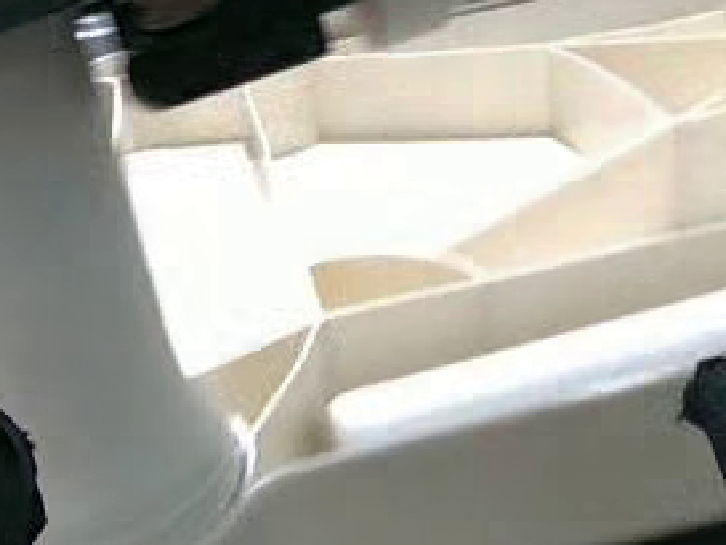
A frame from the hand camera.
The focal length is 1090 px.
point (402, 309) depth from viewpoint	227 millimeters
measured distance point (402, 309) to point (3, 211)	97 millimeters
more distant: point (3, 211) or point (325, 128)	Point (325, 128)
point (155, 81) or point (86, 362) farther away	Point (86, 362)
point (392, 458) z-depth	206 millimeters
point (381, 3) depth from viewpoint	134 millimeters
